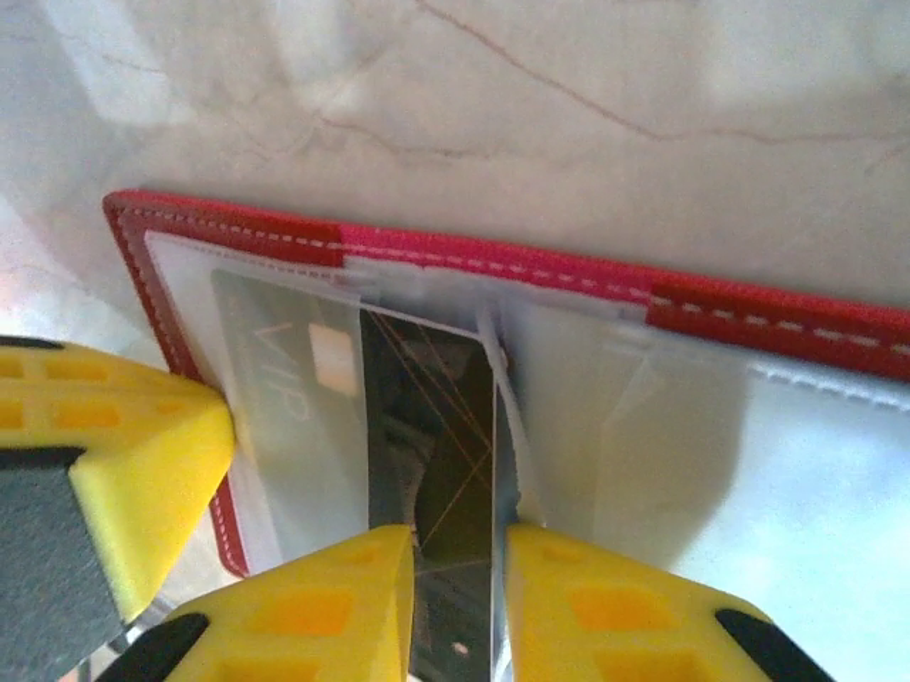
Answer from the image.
the small white square located at (333, 347) vertical alignment error from the gripper's centerline, hand camera: up: 0.031 metres
wrist-cam end effector alignment to the card holder located at (741, 468): right: 0.034 metres, up: 0.030 metres
remaining end effector advance to the small white square located at (333, 347): 0.014 metres
